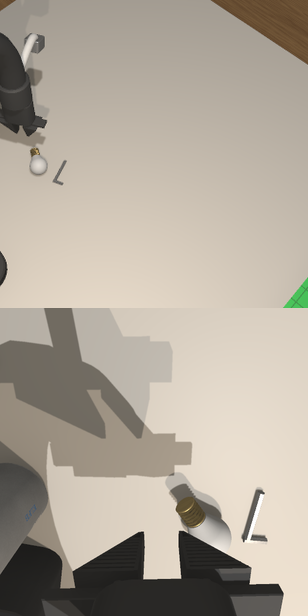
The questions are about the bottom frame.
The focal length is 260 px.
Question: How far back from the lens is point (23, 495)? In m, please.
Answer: 0.179 m

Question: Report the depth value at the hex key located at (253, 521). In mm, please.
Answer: 213 mm

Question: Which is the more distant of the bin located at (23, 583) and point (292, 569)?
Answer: Point (292, 569)

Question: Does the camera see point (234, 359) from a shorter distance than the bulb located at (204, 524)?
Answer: Yep

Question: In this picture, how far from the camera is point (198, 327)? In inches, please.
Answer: 6.3 in

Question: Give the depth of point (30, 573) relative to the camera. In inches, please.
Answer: 8.3 in

